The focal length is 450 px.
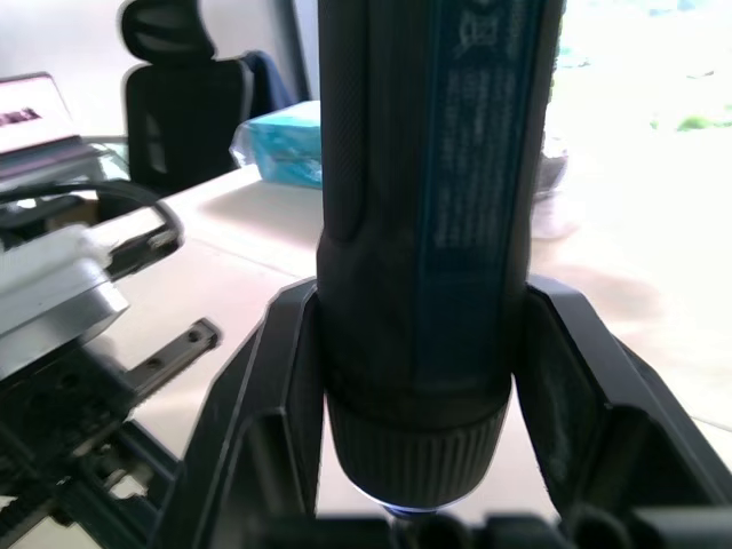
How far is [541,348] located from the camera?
0.07m

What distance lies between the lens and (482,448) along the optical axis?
0.271 ft

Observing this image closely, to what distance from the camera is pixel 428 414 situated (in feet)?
0.24

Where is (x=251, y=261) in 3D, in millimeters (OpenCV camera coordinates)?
(-123, -11, 479)

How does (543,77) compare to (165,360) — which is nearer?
(543,77)

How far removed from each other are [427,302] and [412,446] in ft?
0.09

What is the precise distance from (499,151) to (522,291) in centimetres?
2.4

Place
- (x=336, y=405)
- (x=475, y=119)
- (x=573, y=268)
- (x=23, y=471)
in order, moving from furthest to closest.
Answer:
1. (x=573, y=268)
2. (x=23, y=471)
3. (x=336, y=405)
4. (x=475, y=119)

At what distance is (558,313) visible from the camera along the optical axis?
0.07 m

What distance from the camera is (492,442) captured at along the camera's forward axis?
0.276 ft

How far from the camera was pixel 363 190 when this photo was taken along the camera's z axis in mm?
64

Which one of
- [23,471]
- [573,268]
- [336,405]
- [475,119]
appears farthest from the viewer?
[573,268]

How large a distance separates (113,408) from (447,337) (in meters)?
0.14

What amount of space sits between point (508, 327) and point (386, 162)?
34 mm

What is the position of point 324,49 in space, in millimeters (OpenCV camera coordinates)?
(-6, -32, 64)

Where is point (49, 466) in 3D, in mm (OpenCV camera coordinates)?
(-100, 62, 141)

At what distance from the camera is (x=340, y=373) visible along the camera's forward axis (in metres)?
0.08

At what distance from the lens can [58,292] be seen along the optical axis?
0.415 feet

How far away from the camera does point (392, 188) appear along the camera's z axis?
6.2 centimetres

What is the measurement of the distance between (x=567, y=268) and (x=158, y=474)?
34.3cm

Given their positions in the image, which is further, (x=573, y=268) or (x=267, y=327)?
(x=573, y=268)

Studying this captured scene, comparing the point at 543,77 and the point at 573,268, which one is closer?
the point at 543,77

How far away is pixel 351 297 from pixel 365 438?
0.03 m
